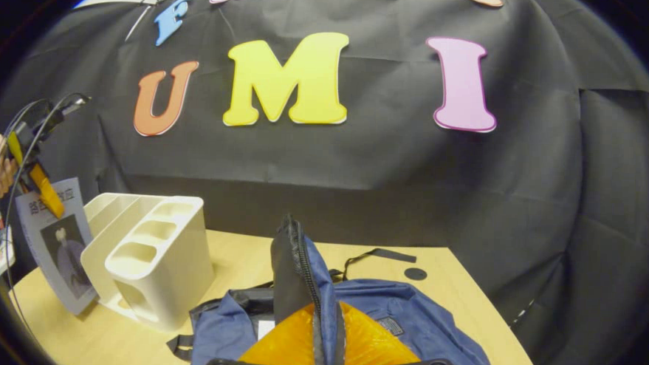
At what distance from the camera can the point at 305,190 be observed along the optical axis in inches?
24.74

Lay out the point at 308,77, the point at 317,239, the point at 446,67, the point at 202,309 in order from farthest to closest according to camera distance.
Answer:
1. the point at 317,239
2. the point at 308,77
3. the point at 446,67
4. the point at 202,309

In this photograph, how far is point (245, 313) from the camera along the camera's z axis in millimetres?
308

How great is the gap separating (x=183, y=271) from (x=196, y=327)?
4.14 inches

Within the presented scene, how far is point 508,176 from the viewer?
503 millimetres

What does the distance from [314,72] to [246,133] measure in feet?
0.850

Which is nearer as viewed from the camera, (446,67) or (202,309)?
(202,309)

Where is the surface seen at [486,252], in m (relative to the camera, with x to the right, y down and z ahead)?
(0.464, 0.204, 0.553)

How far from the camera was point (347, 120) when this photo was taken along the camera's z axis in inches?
22.82

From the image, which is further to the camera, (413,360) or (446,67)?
(446,67)

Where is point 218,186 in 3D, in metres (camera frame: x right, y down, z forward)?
(-0.316, 0.004, 0.678)

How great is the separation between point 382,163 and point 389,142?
0.062m

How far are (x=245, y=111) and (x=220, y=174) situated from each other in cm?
22.0

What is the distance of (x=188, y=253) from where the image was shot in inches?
13.33

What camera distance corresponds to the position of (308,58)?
1.886ft

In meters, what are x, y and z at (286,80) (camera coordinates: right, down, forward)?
(-0.100, -0.313, 0.596)

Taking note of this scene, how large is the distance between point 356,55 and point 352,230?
53.4 cm

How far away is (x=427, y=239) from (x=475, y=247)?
14.7 cm

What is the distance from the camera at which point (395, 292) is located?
14.52 inches

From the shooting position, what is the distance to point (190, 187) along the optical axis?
0.697 m

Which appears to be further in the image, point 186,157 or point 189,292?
point 186,157

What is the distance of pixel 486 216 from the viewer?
54.4 centimetres

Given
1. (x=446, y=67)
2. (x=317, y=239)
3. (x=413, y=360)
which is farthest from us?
(x=317, y=239)
